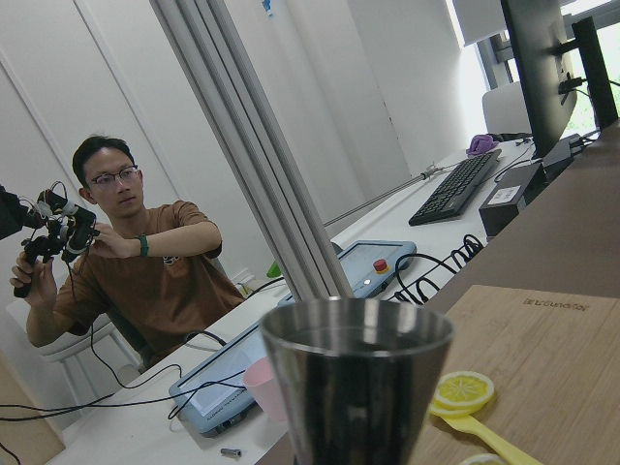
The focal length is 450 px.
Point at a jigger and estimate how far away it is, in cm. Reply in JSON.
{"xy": [358, 362], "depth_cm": 8.3}
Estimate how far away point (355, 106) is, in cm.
251.1
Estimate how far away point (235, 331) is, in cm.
109.2
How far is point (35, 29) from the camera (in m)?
2.052
